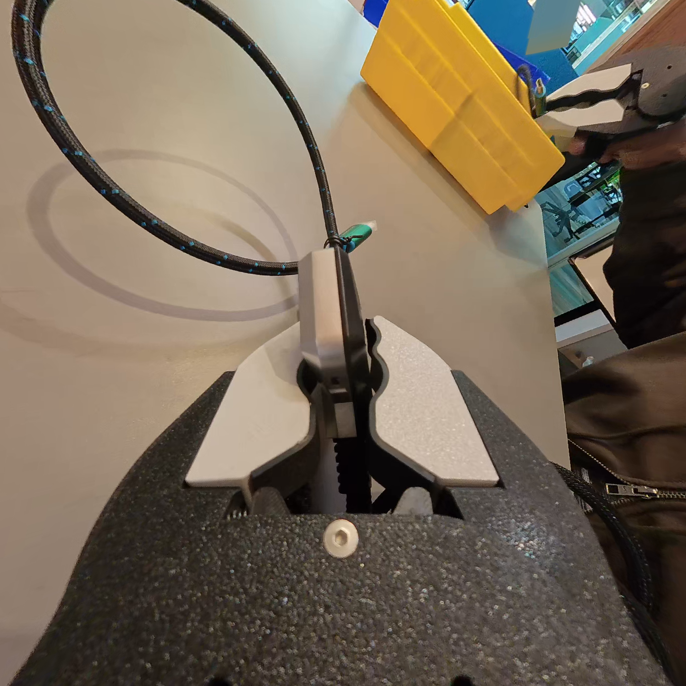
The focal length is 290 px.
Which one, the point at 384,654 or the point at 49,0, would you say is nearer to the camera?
the point at 384,654

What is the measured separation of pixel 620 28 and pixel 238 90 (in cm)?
660.2

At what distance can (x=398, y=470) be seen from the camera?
0.07 meters

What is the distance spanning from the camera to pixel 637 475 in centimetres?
24.8

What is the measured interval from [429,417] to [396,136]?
421 millimetres

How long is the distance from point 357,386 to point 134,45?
29.7cm

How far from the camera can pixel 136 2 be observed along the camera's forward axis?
8.83 inches

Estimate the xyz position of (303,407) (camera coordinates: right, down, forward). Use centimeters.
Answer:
(-1.1, 1.8, 8.0)

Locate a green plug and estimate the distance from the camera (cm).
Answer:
(357, 234), 17.3 cm

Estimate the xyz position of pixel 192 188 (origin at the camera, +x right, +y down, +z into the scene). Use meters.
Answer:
(-0.095, -0.097, 0.182)

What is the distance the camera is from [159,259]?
15.3 cm

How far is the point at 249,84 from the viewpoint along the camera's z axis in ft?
0.84

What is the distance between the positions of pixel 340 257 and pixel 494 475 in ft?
0.23

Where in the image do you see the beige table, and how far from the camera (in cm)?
(427,278), 27.9 cm

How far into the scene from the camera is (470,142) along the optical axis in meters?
0.38

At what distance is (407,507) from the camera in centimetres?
5.7

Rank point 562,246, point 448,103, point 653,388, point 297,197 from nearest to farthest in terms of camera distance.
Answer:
point 297,197, point 653,388, point 448,103, point 562,246

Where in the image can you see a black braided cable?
[111,193]

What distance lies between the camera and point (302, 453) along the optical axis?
70 millimetres

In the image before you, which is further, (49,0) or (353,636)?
(49,0)
